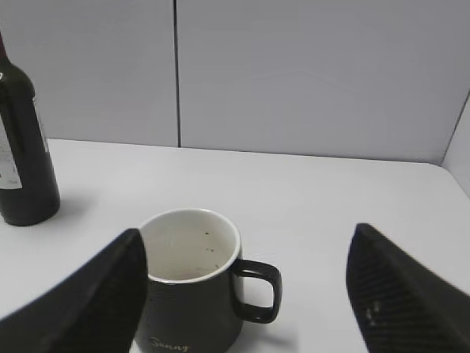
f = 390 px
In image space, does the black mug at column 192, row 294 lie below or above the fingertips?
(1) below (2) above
1
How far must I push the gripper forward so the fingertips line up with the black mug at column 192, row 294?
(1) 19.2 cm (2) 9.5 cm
2
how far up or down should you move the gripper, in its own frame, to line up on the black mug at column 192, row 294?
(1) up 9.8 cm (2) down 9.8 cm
2
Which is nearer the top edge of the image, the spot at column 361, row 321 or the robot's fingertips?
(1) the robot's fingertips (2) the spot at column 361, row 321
1
